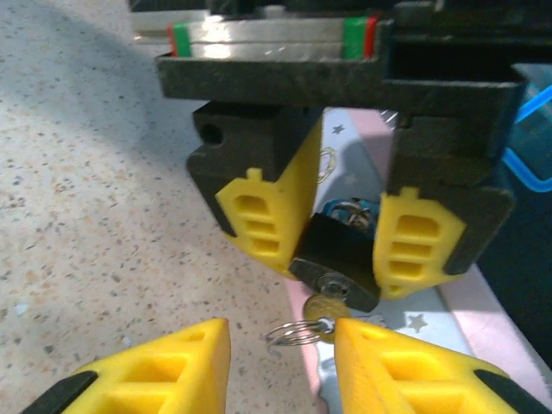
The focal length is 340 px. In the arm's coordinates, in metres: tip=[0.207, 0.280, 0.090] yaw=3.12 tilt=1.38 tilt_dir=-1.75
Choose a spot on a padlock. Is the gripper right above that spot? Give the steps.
Padlock: pixel (338, 254)
Where the gripper would land: (282, 335)
Error right in the image ≈ 0.015 m
Error up in the image ≈ 0.031 m
Image right, in the arm's axes = (cos(yaw), sin(yaw)) = (cos(3.12), sin(3.12)) = (-1.000, 0.022)
Image up, in the arm's axes = (-sin(yaw), cos(yaw)) = (-0.022, -1.000)
Move = error right × image right + error up × image up = 0.015 × (-1.000, 0.022) + 0.031 × (-0.022, -1.000) = (-0.016, -0.031) m
New position = tip + move = (0.207, 0.280) + (-0.016, -0.031) = (0.191, 0.249) m
Distance to move = √((-0.016)² + (-0.031)²) = 0.035 m
Lined up (within 0.02 m)? 0.035 ≥ 0.02, so no
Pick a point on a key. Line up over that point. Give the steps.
Key: pixel (327, 307)
Where the gripper would land: (282, 335)
Error right in the image ≈ 0.018 m
Error up in the image ≈ 0.015 m
Image right, in the arm's axes = (cos(yaw), sin(yaw)) = (cos(3.12), sin(3.12)) = (-1.000, 0.022)
Image up, in the arm's axes = (-sin(yaw), cos(yaw)) = (-0.022, -1.000)
Move = error right × image right + error up × image up = 0.018 × (-1.000, 0.022) + 0.015 × (-0.022, -1.000) = (-0.018, -0.015) m
New position = tip + move = (0.207, 0.280) + (-0.018, -0.015) = (0.189, 0.265) m
Distance to move = √((-0.018)² + (-0.015)²) = 0.023 m
Lined up before the move (within 0.02 m)? 0.023 ≥ 0.02, so no
